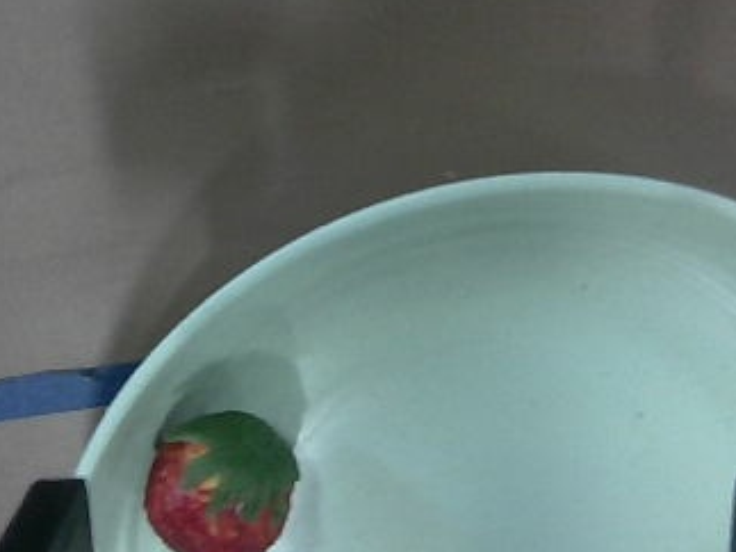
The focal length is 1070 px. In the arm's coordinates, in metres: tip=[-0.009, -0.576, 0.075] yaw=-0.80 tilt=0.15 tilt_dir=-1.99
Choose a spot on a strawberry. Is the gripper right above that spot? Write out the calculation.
Strawberry: at (219, 482)
Where the gripper would land: (375, 315)
Gap right in the image ≈ -0.032 m
Gap up in the image ≈ -0.026 m
Image right, in the arm's axes = (cos(yaw), sin(yaw)) = (cos(-0.80), sin(-0.80)) = (0.697, -0.717)
Image up, in the arm's axes = (-sin(yaw), cos(yaw)) = (0.717, 0.697)
Move = gap right × image right + gap up × image up = -0.032 × (0.697, -0.717) + (-0.026) × (0.717, 0.697) = (-0.041, 0.005) m
Goal = tip + move = (-0.009, -0.576) + (-0.041, 0.005) = (-0.050, -0.571) m
Distance to move = √((-0.041)² + 0.005²) = 0.041 m
Lined up (within 0.02 m)? 0.041 ≥ 0.02, so no
